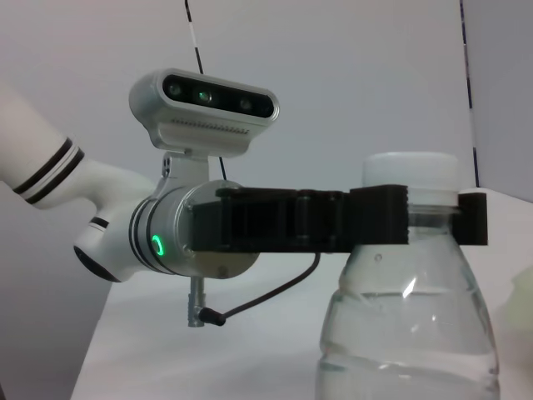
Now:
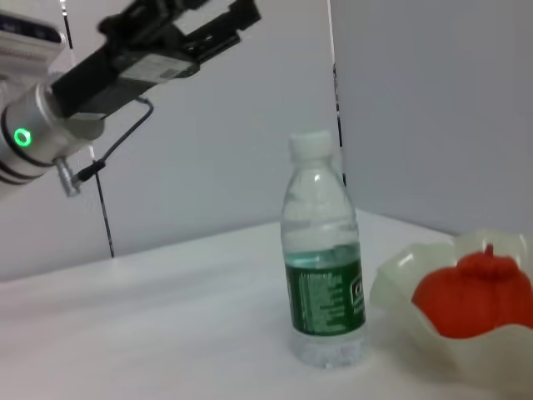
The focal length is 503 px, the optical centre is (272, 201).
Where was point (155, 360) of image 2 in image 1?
[280, 358]
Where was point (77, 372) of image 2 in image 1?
[210, 365]
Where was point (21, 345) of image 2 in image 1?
[162, 331]
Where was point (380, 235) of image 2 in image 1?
[516, 224]
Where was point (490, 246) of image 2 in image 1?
out of view
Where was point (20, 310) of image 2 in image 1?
[160, 294]
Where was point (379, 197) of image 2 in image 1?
[516, 179]
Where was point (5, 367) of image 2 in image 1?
[149, 354]
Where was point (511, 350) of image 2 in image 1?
out of view
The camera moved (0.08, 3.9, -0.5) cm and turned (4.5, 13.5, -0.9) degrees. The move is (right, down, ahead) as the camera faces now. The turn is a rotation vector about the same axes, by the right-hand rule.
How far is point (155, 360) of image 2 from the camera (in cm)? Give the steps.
Same point in image 1: (280, 358)
Lens distortion: small
Corrected for the turn = (280, 358) rotated by (-4.5, -13.5, 0.9) degrees = (155, 407)
Disparity in y = 407 − 360 = 47 px
Pixels from centre = 407 − 201 = 206 px
Depth = (focal length × move down − pixels from centre × move ahead) ÷ disparity = (503 × 3.9 − 206 × (-0.5)) ÷ 47 = (1961.7 − (-103)) ÷ 47 = 2064.7 ÷ 47 = 43.9 cm
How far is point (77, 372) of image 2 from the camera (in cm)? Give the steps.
Same point in image 1: (210, 365)
Lens distortion: small
Corrected for the turn = (210, 365) rotated by (-4.5, -13.5, 0.9) degrees = (76, 420)
Disparity in y = 420 − 372 = 48 px
Pixels from centre = 420 − 201 = 219 px
Depth = (focal length × move down − pixels from centre × move ahead) ÷ disparity = (503 × 3.9 − 219 × (-0.5)) ÷ 48 = (1961.7 − (-109.5)) ÷ 48 = 2071.2 ÷ 48 = 43.1 cm
